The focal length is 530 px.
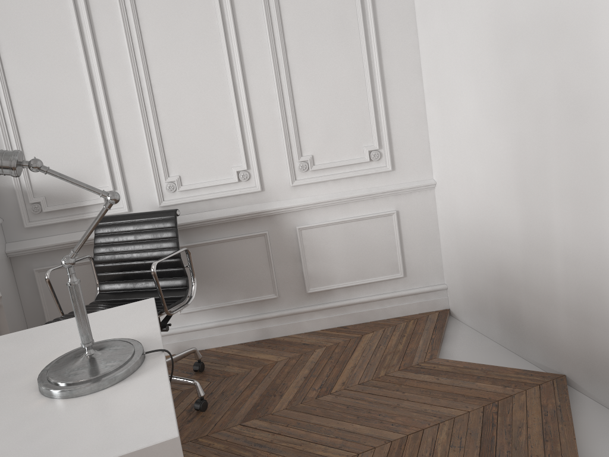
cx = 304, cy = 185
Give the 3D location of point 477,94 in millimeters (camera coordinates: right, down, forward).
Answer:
(836, -441, 2535)

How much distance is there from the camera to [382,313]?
3.15 m

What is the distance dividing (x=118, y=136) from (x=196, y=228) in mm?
670

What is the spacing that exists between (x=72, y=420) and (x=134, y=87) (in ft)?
6.67

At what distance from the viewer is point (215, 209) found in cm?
301

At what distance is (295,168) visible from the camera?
3.00 meters

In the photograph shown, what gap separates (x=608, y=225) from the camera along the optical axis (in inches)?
77.5

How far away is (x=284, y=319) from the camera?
3126mm

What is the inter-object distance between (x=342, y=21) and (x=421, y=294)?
5.43 feet

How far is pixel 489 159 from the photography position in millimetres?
2545

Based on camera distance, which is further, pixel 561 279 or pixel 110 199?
pixel 561 279

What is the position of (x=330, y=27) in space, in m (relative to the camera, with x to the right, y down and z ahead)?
(0.14, -0.87, 2.89)

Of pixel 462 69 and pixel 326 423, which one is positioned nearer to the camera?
pixel 326 423

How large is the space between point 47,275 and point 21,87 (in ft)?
3.56

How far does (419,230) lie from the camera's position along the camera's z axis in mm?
3105

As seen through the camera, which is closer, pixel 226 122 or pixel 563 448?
pixel 563 448

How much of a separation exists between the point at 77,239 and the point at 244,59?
137 centimetres

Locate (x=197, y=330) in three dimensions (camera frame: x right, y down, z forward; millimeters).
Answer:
(-632, 852, 3096)

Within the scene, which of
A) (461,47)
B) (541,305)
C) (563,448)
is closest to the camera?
(563,448)

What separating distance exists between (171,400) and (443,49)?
86.2 inches

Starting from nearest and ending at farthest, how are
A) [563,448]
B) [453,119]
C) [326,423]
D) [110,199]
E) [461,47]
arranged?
[110,199]
[563,448]
[326,423]
[461,47]
[453,119]

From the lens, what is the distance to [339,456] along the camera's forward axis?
2037 millimetres

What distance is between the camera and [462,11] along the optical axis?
2519 mm
